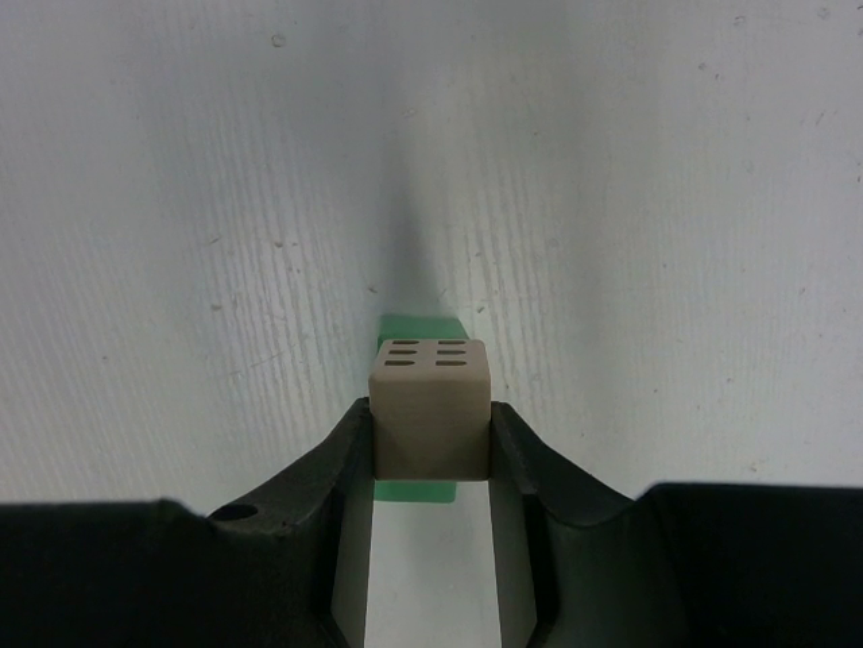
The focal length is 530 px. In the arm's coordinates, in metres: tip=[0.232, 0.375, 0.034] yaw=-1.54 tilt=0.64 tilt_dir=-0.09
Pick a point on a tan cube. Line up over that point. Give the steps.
Tan cube: pixel (429, 385)
Spot straight below the gripper: (437, 396)
Gap right in the image ≈ -0.004 m
Gap up in the image ≈ 0.009 m
Image right, in the arm's axes = (cos(yaw), sin(yaw)) = (cos(-1.54), sin(-1.54)) = (0.031, -1.000)
Image up, in the arm's axes = (-sin(yaw), cos(yaw)) = (1.000, 0.031)
Move = gap right × image right + gap up × image up = -0.004 × (0.031, -1.000) + 0.009 × (1.000, 0.031) = (0.009, 0.004) m
Target = tip + move = (0.232, 0.375) + (0.009, 0.004) = (0.241, 0.379) m
Distance to move = √(0.009² + 0.004²) = 0.010 m
Lined up before moving (within 0.02 m)? 0.010 < 0.02, so yes
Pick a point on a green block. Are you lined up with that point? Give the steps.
Green block: pixel (397, 327)
Spot straight below the gripper: (437, 396)
Gap right in the image ≈ -0.011 m
Gap up in the image ≈ 0.007 m
Image right, in the arm's axes = (cos(yaw), sin(yaw)) = (cos(-1.54), sin(-1.54)) = (0.031, -1.000)
Image up, in the arm's axes = (-sin(yaw), cos(yaw)) = (1.000, 0.031)
Move = gap right × image right + gap up × image up = -0.011 × (0.031, -1.000) + 0.007 × (1.000, 0.031) = (0.007, 0.011) m
Target = tip + move = (0.232, 0.375) + (0.007, 0.011) = (0.239, 0.386) m
Distance to move = √(0.007² + 0.011²) = 0.013 m
Lined up (within 0.02 m)? 0.013 < 0.02, so yes
